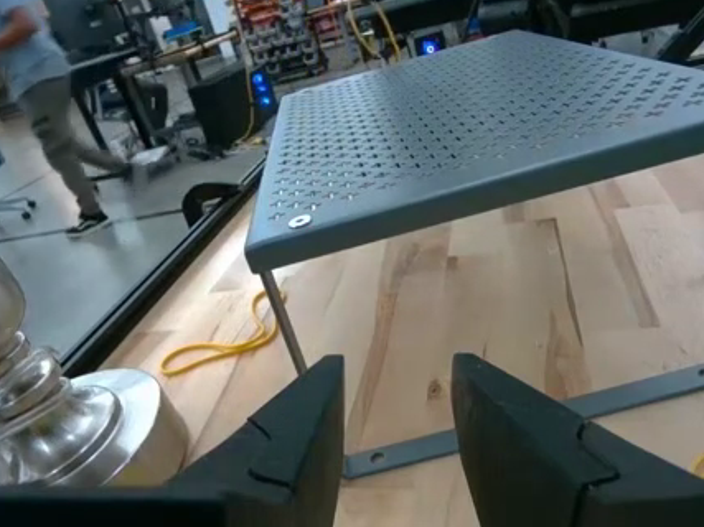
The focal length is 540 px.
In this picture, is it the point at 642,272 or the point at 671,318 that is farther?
the point at 642,272

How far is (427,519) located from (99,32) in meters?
4.529

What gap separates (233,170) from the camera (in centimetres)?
400.6

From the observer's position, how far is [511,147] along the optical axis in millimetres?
219

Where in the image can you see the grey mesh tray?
(530, 127)

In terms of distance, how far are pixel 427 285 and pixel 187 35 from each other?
15.449 ft

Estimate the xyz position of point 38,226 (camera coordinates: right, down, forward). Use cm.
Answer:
(-241.5, -28.5, 410.0)

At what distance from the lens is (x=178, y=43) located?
4.423 metres

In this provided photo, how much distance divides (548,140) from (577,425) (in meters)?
0.165

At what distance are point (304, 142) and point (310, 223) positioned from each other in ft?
0.363

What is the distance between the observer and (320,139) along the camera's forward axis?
30.2cm

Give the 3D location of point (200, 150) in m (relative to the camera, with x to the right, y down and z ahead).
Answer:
(-1.274, -0.946, 4.509)

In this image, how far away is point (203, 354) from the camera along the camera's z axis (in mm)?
400

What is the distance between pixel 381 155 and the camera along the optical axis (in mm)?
250

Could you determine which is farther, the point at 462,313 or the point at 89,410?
the point at 462,313

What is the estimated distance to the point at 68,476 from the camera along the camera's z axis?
263 mm

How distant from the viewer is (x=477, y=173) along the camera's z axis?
0.206 m
